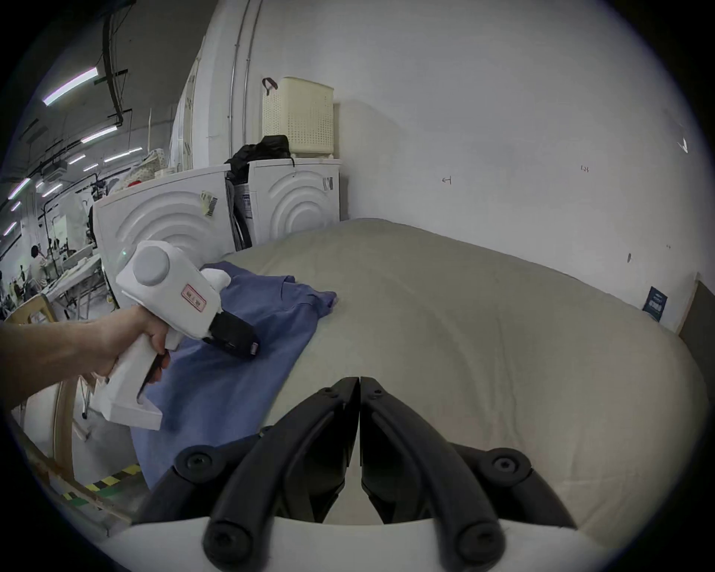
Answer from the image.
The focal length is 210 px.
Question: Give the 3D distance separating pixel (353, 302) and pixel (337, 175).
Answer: 0.961 m.

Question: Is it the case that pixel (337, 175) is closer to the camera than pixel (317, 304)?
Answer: No.

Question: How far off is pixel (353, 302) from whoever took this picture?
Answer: 0.404 m.

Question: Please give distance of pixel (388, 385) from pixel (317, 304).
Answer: 0.198 m.

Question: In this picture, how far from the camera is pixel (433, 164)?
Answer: 0.869 m.

